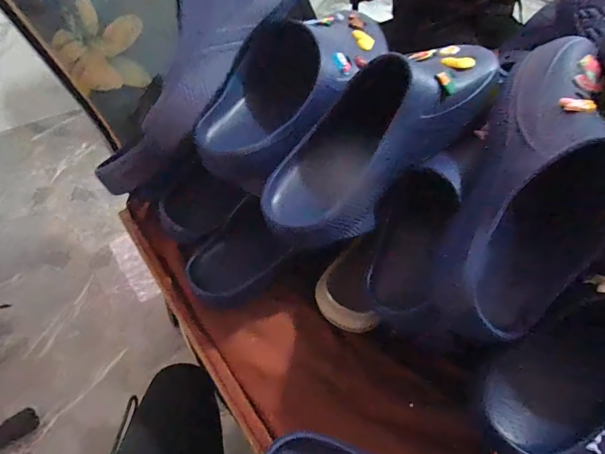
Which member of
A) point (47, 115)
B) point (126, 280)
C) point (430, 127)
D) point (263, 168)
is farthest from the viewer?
point (47, 115)

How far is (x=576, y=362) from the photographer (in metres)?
0.34

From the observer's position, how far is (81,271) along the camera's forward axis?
1165 millimetres

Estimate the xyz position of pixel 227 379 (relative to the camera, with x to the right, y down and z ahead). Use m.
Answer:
(-0.083, 0.170, 0.410)

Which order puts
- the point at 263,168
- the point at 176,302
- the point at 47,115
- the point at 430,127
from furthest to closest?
1. the point at 47,115
2. the point at 176,302
3. the point at 263,168
4. the point at 430,127

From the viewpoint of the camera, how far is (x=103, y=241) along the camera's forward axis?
1252 millimetres

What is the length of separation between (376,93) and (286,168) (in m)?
0.11

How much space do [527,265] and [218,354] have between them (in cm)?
33.0

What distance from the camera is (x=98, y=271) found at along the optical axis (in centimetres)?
113.2

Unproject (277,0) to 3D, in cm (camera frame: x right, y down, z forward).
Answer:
(-2.5, -22.7, 37.2)

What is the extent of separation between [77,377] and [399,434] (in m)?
0.88

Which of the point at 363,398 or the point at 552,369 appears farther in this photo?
the point at 363,398

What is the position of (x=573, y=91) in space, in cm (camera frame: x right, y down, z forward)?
(23.4, -11.7, 31.8)

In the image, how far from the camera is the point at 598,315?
0.34 m

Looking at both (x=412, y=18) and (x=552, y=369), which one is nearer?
(x=552, y=369)

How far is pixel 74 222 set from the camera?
1299 millimetres

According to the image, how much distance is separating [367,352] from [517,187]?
250 mm

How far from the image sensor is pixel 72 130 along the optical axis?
1.51 metres

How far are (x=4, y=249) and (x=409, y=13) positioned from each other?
1573mm

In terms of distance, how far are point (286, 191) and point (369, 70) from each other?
13.7cm

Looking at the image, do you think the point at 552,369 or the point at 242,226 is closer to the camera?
the point at 552,369

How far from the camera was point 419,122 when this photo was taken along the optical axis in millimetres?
336

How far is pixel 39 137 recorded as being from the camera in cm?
151.0
